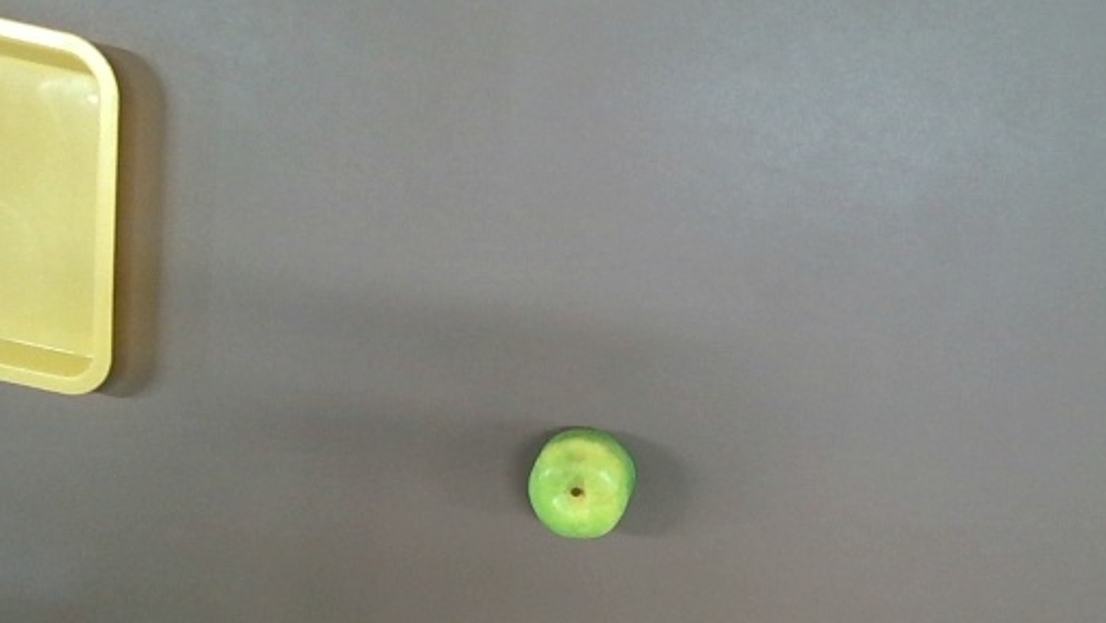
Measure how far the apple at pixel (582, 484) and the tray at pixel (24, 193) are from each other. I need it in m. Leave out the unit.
0.485

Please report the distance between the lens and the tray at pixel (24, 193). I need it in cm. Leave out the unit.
62.8

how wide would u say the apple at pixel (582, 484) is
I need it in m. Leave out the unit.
0.077

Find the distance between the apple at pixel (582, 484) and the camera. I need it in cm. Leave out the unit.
59.9

